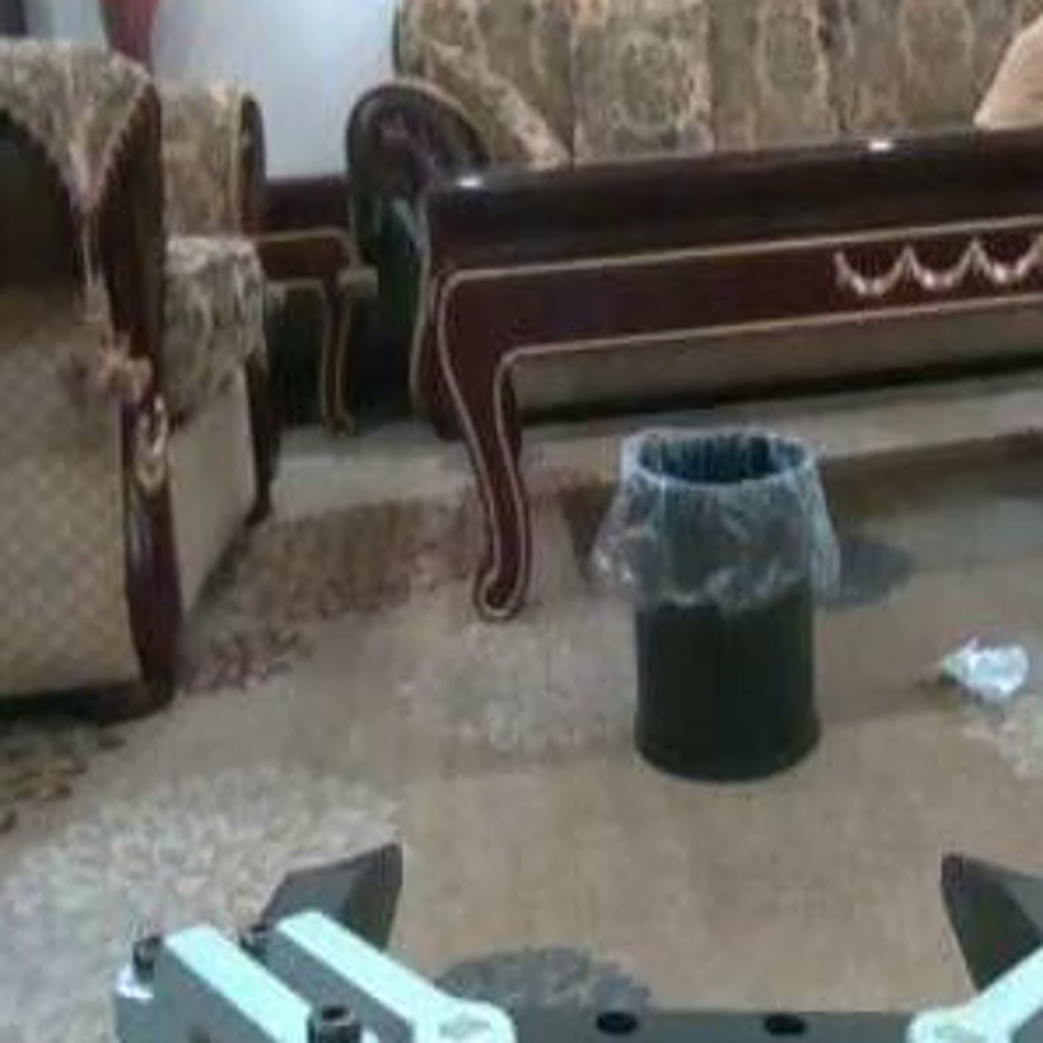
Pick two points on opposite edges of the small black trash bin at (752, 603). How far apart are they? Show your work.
Real size ≈ 21.2 cm
Edge pixels: (631, 603), (820, 603)
Size in the image = 820 - 631 = 189 px
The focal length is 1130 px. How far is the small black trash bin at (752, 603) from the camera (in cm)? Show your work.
Distance = focal length * real size / size in the image = 1130 * 21.2 / 189 = 126.8 cm
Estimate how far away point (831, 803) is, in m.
1.204
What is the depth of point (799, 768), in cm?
127.7
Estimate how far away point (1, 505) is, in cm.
142.9
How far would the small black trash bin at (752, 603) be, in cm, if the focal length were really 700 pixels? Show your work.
Distance = focal length * real size / size in the image = 700 * 21.2 / 189 = 78.5 cm
